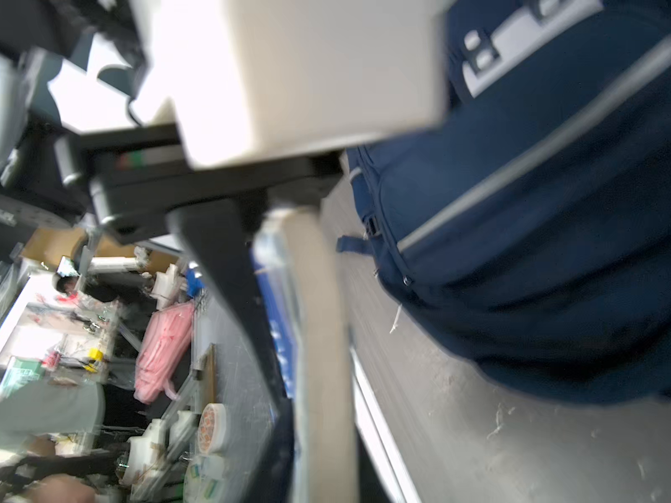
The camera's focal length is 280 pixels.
Relative to the bag at (564,218), how far back does the spot at pixel (123,452) sit?
=> 77.9 centimetres
Quick one: depth of the spot at pixel (149,467)?
=> 86.5 centimetres
Determine the additional camera distance of the spot at pixel (416,291) over the spot at pixel (346,486).
=> 20.4 centimetres
Let me know whether the spot at pixel (547,302) is farther from the camera than 10 centimetres. Write 1 for yes and 0 for no.
=> 1
